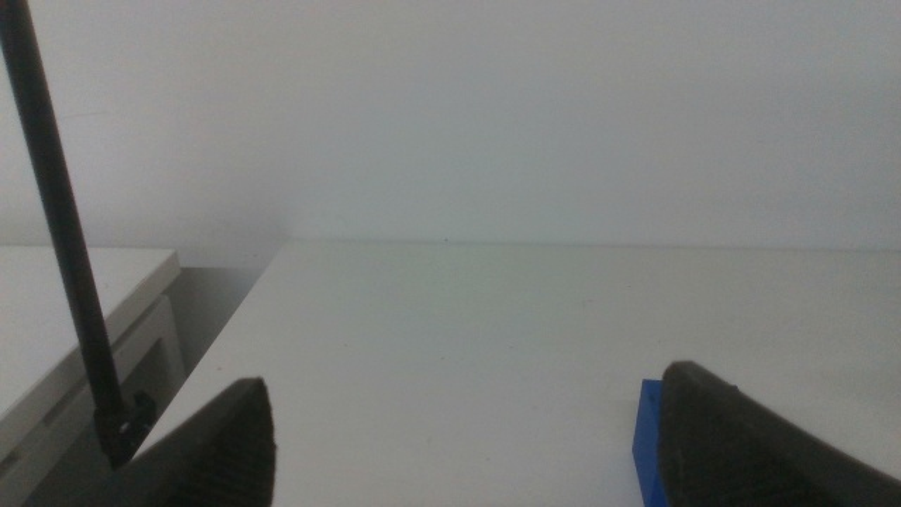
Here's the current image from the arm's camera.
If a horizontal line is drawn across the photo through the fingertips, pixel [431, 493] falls below it.
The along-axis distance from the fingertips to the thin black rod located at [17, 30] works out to 29 cm.
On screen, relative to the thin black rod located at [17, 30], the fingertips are lower.
